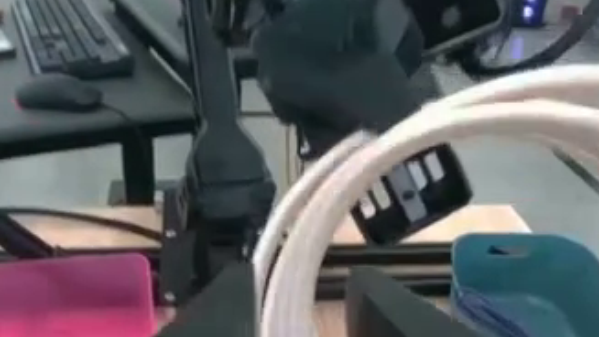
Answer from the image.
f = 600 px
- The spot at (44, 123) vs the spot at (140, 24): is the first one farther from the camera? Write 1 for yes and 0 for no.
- 0
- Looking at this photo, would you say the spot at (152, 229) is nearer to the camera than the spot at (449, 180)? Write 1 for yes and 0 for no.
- 0
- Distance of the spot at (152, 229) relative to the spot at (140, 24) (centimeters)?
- Roughly 50.7cm in a straight line.
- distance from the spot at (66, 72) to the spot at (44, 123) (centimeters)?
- Looks like 14.7cm.
